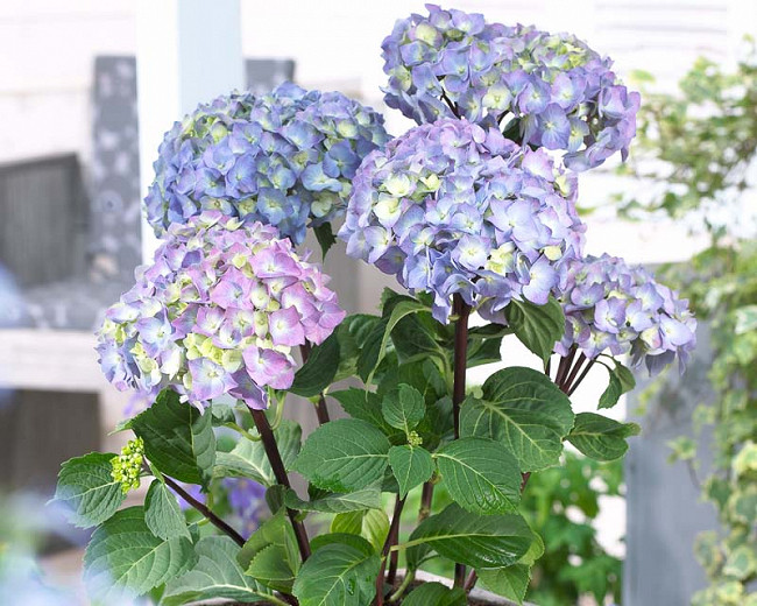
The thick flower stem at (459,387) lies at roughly 1117 mm from the camera.
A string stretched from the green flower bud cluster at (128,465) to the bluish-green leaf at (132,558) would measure 61 mm.
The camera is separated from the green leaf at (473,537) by 1097 mm.
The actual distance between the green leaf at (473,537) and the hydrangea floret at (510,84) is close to 307 mm.
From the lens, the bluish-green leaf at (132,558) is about 1056 mm away.
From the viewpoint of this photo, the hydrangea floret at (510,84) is 1095 mm away.
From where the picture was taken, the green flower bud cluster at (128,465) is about 1050 mm away.
